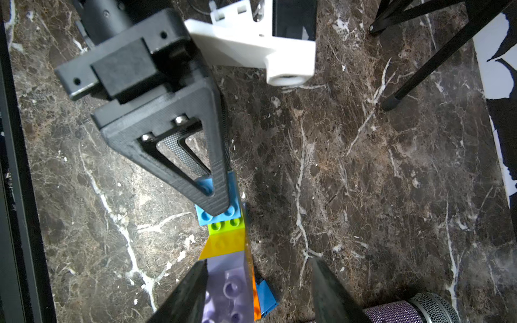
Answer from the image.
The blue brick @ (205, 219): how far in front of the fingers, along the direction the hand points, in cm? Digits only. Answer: 4.0
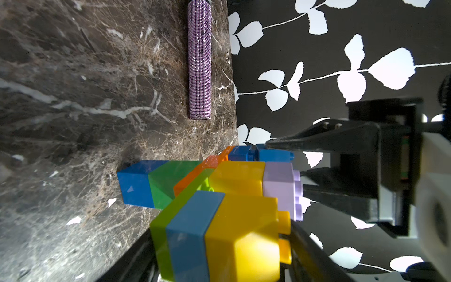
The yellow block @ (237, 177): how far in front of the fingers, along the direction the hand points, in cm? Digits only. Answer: 2.1
